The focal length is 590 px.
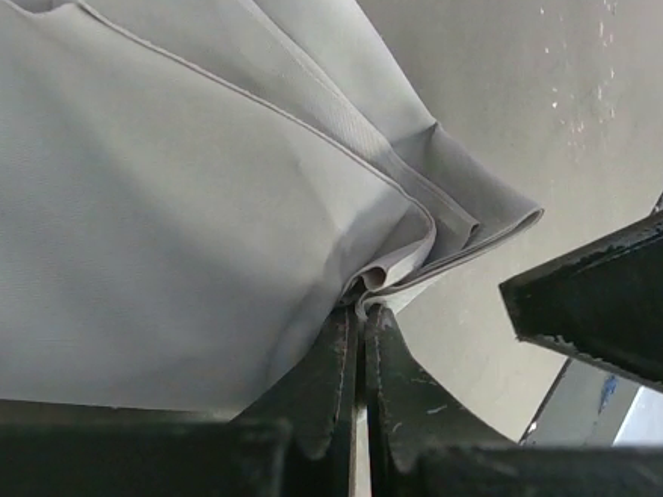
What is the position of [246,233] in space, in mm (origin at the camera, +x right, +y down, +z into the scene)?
(-18, -3, 124)

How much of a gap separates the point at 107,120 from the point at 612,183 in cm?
24.9

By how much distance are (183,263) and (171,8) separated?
0.046 meters

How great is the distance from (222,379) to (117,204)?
0.158 ft

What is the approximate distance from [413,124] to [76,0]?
86 millimetres

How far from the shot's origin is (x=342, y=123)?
0.443 feet

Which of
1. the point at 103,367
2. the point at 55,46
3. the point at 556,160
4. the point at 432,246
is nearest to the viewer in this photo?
the point at 55,46

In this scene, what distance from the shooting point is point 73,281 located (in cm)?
10.1

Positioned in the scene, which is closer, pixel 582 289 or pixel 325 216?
pixel 582 289

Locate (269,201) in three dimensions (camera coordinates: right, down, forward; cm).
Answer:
(-1.3, -1.0, 12.6)

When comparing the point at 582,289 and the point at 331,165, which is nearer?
the point at 582,289

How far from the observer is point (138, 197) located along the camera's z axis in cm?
10.5

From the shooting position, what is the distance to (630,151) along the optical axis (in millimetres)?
284

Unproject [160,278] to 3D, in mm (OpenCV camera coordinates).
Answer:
(-32, 6, 113)

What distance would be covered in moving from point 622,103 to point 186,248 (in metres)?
0.229

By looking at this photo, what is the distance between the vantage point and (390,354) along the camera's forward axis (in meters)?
0.108

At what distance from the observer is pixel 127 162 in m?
0.102

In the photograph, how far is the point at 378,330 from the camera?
124 millimetres

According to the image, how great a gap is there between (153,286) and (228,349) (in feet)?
0.083

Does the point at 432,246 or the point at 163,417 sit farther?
the point at 432,246

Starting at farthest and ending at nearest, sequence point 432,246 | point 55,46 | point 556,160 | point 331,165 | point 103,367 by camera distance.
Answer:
1. point 556,160
2. point 432,246
3. point 331,165
4. point 103,367
5. point 55,46

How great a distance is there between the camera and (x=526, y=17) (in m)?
0.186

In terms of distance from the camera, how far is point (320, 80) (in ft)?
0.421
